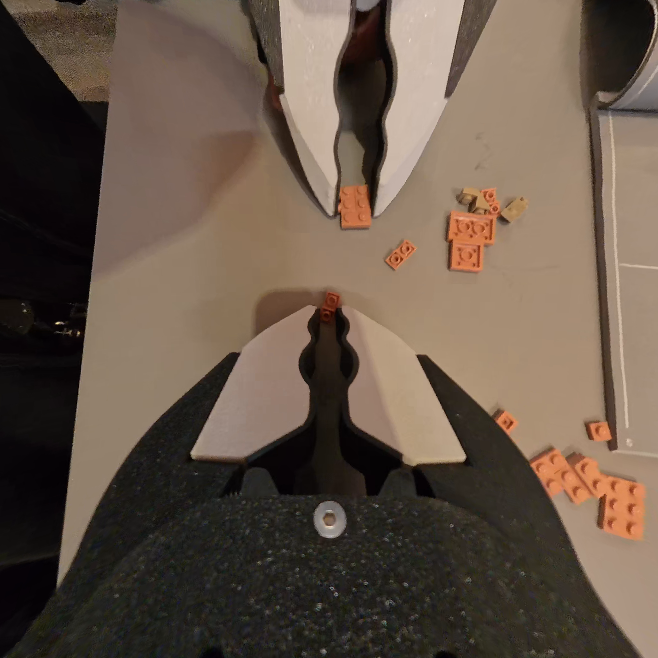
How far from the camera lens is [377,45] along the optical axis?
0.490 feet

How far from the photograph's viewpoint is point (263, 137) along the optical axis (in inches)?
6.60

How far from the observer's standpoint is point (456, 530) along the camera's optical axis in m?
0.049

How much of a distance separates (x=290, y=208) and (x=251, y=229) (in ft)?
0.084

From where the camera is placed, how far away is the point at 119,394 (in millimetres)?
145

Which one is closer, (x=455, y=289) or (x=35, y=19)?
(x=455, y=289)

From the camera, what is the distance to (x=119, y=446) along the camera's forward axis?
141 mm

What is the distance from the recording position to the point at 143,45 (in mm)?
182

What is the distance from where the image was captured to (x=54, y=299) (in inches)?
5.73

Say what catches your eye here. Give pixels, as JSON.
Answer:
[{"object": "narrow orange one-by-two plate", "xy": [329, 308]}]

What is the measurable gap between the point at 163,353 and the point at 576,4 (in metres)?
0.328

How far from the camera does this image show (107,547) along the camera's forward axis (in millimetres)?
49

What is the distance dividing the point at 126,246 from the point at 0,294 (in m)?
0.057

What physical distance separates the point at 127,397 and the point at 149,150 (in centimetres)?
14.7

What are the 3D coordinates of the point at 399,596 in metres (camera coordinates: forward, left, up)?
(0.041, -0.011, -0.040)

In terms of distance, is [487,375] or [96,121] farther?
[96,121]

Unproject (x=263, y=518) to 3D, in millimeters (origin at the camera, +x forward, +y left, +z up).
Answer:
(49, 12, -34)

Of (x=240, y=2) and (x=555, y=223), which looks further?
(x=240, y=2)
